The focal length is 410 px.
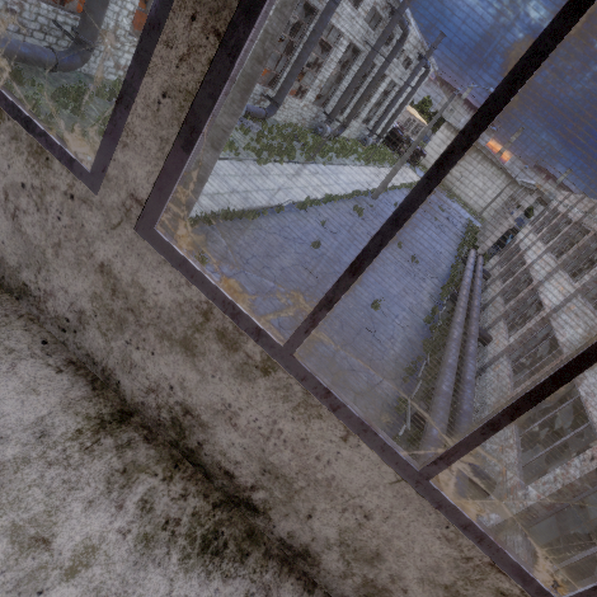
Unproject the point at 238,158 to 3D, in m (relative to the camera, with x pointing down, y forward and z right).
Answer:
(-6.37, 19.30, -2.63)

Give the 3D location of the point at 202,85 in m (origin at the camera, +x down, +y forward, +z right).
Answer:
(-0.70, 1.43, -0.31)

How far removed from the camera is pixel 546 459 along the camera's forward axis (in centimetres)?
1256

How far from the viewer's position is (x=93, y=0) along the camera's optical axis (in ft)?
45.2

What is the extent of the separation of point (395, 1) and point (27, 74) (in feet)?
90.3

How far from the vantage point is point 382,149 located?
2179 inches

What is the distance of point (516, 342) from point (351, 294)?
273 inches

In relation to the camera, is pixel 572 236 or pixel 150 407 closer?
pixel 150 407

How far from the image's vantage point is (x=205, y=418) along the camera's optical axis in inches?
73.7

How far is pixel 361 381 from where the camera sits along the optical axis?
12004 millimetres

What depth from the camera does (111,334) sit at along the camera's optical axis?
1.96 metres

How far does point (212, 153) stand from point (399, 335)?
9.79 metres

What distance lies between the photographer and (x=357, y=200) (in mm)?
27378

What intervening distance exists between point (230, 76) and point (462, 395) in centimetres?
1298

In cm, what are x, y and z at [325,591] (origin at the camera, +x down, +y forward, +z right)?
(140, 188, 14)

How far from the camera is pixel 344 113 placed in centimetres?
3877

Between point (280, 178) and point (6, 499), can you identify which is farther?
point (280, 178)

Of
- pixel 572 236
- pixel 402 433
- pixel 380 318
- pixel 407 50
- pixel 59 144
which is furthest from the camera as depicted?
pixel 407 50

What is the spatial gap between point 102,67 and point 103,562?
1950 centimetres

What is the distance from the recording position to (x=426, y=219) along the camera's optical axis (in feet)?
123

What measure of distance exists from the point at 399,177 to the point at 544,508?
43.2m

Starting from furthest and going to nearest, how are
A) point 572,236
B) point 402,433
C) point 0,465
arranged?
point 572,236 > point 402,433 > point 0,465
